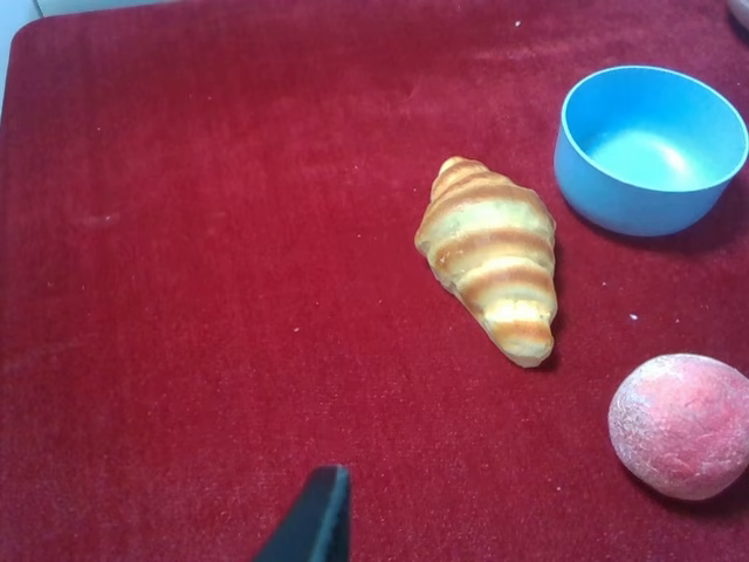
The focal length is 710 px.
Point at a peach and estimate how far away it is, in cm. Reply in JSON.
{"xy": [681, 424], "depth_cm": 30.8}
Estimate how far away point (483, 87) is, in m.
0.55
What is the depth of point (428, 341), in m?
0.40
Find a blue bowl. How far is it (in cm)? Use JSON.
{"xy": [650, 148], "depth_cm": 48.9}
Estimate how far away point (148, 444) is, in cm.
35.9
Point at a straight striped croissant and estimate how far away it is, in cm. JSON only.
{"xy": [490, 252], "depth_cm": 38.4}
